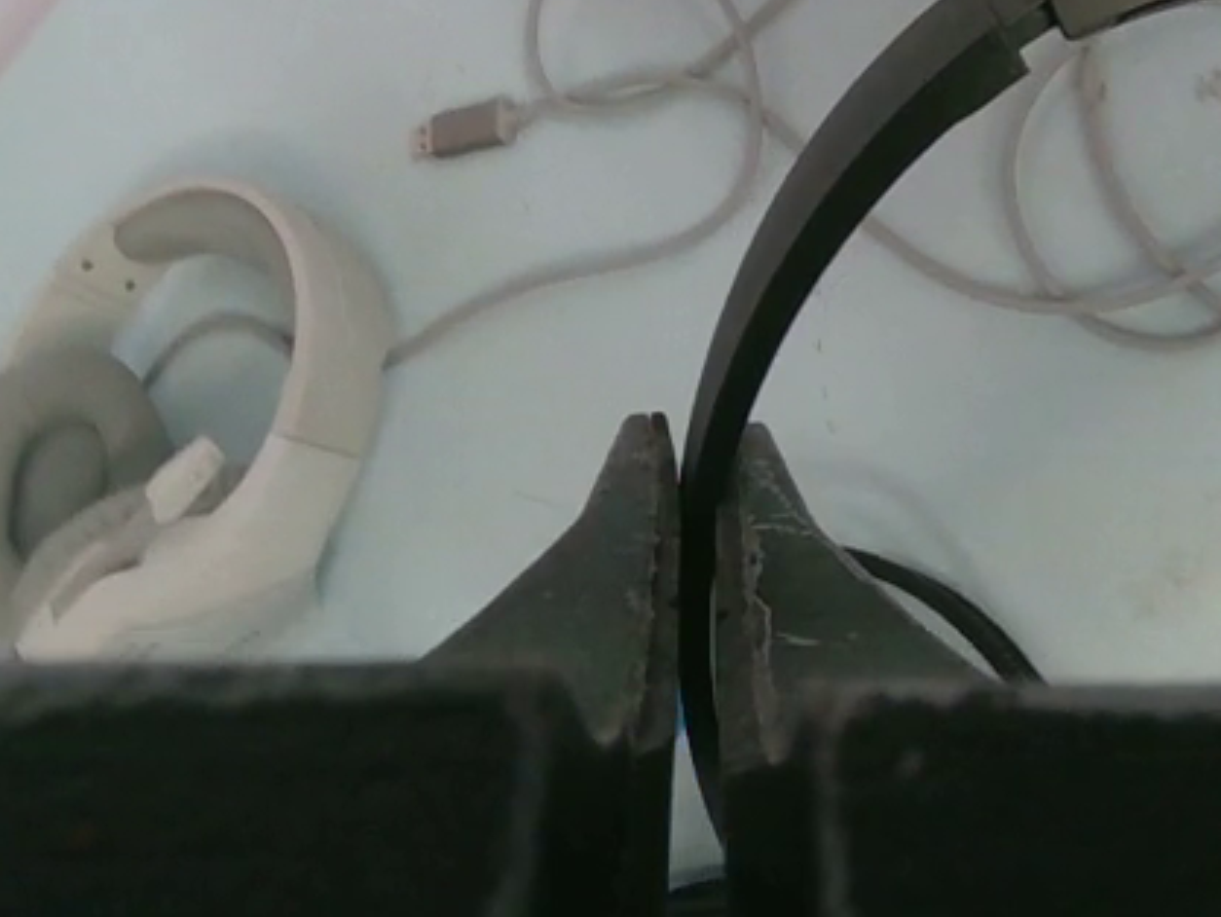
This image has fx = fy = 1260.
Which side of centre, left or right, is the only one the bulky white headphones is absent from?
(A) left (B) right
(B) right
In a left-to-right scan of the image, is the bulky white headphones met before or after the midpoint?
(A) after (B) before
(B) before
